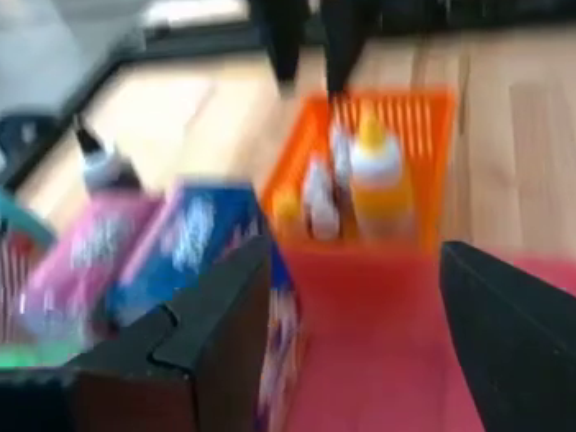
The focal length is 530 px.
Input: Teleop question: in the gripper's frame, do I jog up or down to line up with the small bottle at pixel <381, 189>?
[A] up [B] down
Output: [B] down
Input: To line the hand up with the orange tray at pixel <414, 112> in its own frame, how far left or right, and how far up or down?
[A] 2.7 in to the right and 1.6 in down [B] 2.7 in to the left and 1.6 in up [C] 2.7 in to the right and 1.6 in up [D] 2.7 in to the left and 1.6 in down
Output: [A] 2.7 in to the right and 1.6 in down
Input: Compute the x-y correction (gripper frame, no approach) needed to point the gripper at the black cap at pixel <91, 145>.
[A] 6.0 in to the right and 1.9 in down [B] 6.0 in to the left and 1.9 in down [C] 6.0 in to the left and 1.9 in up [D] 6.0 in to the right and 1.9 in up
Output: [B] 6.0 in to the left and 1.9 in down
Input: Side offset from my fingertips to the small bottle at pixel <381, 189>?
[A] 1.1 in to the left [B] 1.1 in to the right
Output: [B] 1.1 in to the right
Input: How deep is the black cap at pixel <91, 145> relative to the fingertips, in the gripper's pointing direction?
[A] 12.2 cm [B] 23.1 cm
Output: [B] 23.1 cm
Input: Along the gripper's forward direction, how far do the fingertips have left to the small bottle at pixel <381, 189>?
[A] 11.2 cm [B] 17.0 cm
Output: [B] 17.0 cm
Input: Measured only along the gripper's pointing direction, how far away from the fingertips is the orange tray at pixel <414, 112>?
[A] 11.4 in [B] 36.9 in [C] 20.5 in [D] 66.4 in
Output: [A] 11.4 in
